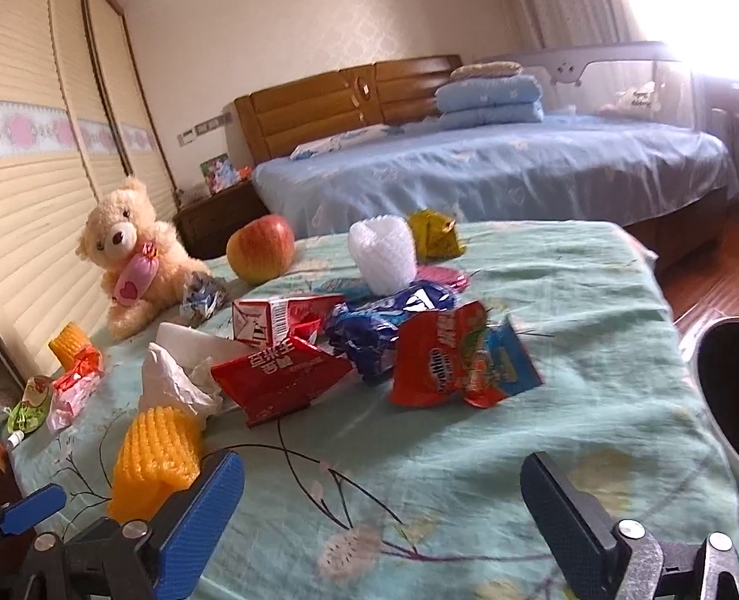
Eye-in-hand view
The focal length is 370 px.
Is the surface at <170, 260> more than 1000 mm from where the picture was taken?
No

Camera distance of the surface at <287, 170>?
1396 mm

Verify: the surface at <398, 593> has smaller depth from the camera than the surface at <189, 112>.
Yes

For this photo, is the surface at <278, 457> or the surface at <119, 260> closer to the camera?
The surface at <278, 457>

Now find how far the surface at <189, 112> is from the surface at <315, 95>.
873 mm

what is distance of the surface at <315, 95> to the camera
2252 mm

